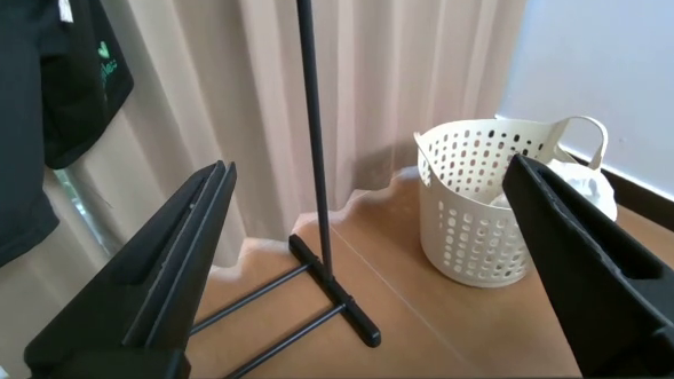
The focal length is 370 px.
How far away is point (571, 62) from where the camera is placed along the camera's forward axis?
119.6cm

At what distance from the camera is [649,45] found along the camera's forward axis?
1018mm

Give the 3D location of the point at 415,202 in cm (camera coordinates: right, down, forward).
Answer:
(27.0, 4.2, 127.9)

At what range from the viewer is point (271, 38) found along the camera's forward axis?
83.4 centimetres

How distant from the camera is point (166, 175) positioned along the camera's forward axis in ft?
2.768

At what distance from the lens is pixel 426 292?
100.4 centimetres

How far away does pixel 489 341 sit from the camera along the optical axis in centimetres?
89.1

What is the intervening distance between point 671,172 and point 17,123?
4.858ft

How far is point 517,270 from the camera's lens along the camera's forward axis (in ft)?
3.088

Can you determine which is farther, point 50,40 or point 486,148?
point 486,148

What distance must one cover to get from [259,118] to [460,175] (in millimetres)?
645

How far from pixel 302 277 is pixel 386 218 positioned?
1.131 feet

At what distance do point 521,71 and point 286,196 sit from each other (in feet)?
3.183

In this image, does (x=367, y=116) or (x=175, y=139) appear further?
(x=367, y=116)

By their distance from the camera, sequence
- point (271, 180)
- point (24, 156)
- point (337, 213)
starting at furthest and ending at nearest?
point (337, 213)
point (271, 180)
point (24, 156)

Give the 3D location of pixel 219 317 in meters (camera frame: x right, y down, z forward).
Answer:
(-0.302, 0.328, 0.961)

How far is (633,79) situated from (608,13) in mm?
207

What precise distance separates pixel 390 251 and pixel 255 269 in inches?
15.76

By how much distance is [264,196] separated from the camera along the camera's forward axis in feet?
3.370

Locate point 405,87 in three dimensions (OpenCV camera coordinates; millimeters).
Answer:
(208, -310, 1131)

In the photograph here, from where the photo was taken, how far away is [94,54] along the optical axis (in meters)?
0.511

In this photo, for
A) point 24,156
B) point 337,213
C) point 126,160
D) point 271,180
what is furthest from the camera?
point 337,213
